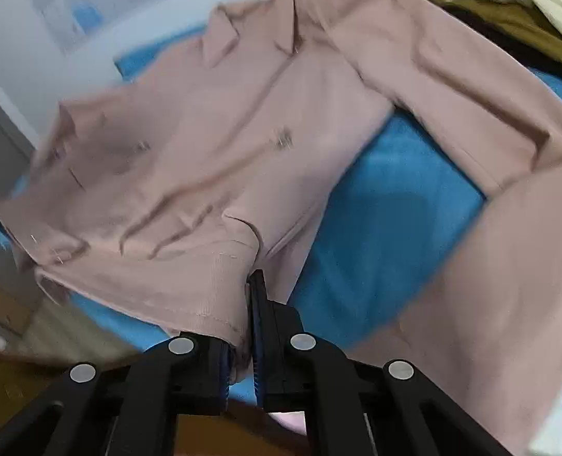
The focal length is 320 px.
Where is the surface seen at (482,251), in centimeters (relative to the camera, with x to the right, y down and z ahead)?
(11.1, 1.5, 14.9)

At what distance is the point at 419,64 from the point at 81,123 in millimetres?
493

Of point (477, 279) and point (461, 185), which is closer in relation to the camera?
point (477, 279)

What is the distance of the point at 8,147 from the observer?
1055 mm

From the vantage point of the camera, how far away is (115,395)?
6.1cm

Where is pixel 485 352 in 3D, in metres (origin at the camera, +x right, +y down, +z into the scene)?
(0.099, 0.060, 0.121)

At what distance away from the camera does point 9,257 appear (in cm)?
111.2

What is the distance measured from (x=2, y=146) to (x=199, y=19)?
4.115ft

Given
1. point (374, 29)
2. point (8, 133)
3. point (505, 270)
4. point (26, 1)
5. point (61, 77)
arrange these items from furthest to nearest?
point (8, 133)
point (61, 77)
point (26, 1)
point (374, 29)
point (505, 270)

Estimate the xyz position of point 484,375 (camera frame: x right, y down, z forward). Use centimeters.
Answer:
(9.8, 7.0, 11.6)

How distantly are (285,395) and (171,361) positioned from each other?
0.095 ft

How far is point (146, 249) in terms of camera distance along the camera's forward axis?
0.210m

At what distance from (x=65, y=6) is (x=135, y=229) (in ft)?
2.509

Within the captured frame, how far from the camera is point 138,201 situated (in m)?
0.253

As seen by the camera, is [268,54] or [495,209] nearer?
[495,209]

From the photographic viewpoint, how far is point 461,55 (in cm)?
18.9

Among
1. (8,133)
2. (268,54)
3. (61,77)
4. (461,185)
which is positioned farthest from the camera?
(8,133)

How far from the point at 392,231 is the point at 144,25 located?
0.664 meters

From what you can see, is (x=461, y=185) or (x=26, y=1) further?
(x=26, y=1)

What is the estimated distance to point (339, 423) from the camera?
55 millimetres

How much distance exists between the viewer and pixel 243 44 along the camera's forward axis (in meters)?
0.412

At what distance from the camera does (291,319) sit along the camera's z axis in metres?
0.095

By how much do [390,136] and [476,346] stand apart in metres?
0.166
